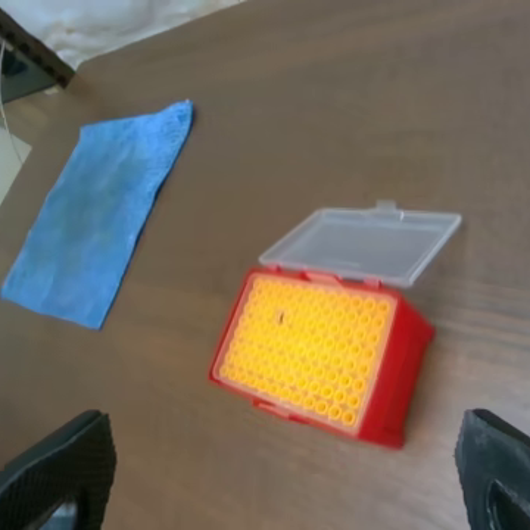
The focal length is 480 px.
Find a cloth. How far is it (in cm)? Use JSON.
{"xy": [69, 267], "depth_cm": 62.7}
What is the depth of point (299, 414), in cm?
27.8
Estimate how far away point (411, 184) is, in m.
0.370
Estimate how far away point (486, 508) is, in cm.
8.2
